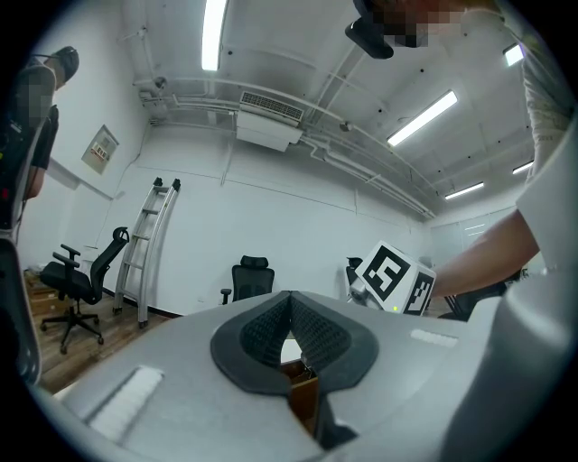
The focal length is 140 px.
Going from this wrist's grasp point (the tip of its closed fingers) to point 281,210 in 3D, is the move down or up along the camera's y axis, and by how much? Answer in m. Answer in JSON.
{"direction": "up", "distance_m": 0.488}

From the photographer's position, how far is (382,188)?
13.084ft

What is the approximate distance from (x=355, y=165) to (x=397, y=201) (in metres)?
3.694

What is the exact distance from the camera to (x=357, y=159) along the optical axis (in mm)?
4065

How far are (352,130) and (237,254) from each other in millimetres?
4639

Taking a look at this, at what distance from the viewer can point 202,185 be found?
9.081ft

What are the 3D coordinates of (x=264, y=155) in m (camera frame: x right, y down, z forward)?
(-0.750, -2.016, 3.458)

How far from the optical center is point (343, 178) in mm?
4262

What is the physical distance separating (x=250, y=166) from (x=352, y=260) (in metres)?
3.490

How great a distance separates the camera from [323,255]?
3411 mm

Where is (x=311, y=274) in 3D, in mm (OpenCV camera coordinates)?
(483, 1134, 3196)

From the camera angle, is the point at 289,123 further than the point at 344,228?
No

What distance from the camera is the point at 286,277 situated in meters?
2.990

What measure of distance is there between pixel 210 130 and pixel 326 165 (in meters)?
3.682

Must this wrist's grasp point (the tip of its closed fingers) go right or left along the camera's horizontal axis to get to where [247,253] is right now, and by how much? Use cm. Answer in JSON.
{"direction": "left", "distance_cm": 96.1}

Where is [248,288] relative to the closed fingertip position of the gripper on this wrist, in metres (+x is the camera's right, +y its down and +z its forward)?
(-0.729, 0.967, 2.032)

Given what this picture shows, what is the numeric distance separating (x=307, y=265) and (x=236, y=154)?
133.93 inches

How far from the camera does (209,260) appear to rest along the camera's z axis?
2533mm

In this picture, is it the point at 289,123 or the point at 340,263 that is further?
the point at 340,263

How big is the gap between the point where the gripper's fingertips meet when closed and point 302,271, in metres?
3.193

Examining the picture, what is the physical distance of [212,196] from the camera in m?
2.808

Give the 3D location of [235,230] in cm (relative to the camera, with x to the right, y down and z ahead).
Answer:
(-122.0, 4.6, 283.2)

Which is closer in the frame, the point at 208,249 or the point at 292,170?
the point at 208,249

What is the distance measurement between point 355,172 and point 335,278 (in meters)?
3.002

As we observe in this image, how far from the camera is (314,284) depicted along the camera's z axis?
317.6 centimetres
